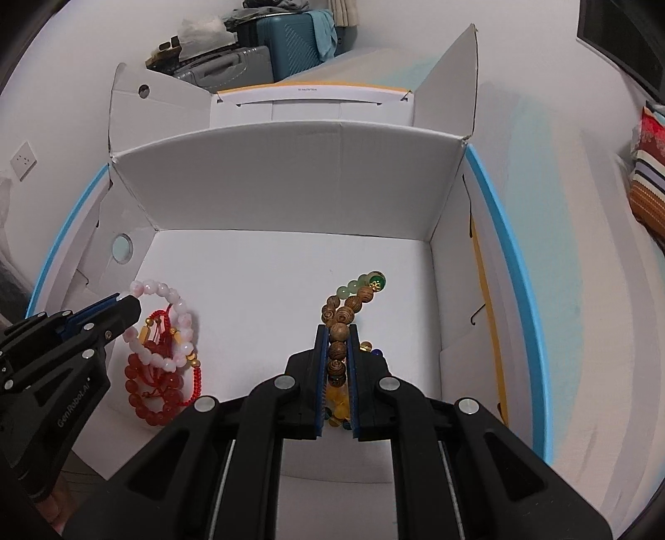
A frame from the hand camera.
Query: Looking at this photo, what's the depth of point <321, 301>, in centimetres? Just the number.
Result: 21.7
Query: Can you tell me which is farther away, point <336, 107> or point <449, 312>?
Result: point <336, 107>
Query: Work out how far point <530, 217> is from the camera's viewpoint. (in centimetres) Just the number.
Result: 29.2
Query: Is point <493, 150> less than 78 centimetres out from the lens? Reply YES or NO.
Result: YES
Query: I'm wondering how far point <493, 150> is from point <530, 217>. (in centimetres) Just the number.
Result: 20.0
